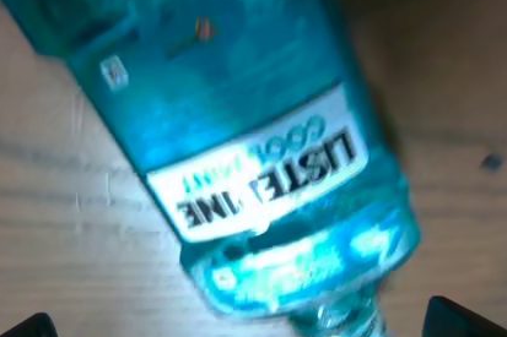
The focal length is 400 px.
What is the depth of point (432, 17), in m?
0.120
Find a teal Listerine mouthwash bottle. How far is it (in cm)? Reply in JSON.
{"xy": [246, 136], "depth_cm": 9.8}
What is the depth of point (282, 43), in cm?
9.2
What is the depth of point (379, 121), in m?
0.134
